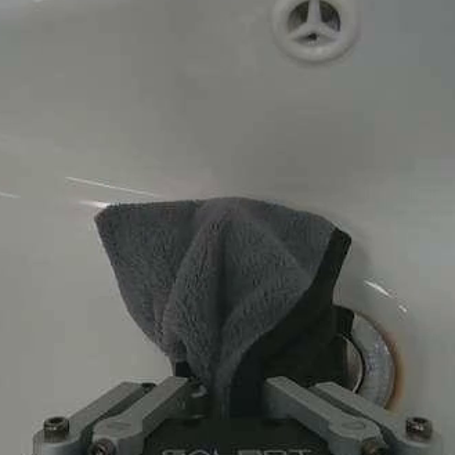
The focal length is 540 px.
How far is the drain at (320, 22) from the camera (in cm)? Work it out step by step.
Real size ≈ 2.7 cm
Edges: (273, 22), (356, 22)
Size in pixels = 356 − 273 = 83 px
Depth = focal length × real size / size in pixels = 540 × 2.7 / 83 = 17.6 cm
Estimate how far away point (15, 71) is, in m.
0.23
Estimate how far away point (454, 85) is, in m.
0.18
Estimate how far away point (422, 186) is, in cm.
21.0
